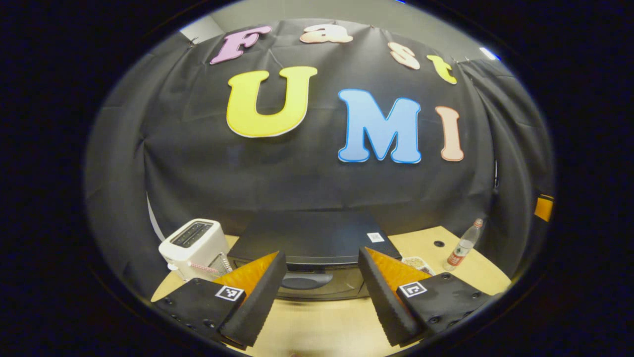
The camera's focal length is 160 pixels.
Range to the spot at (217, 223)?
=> The depth is 17 inches.
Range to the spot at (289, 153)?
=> The depth is 21 inches.
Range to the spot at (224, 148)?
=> The depth is 20 inches.
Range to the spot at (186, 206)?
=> The depth is 22 inches.
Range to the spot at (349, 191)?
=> The depth is 23 inches.
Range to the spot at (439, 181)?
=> The depth is 23 inches.
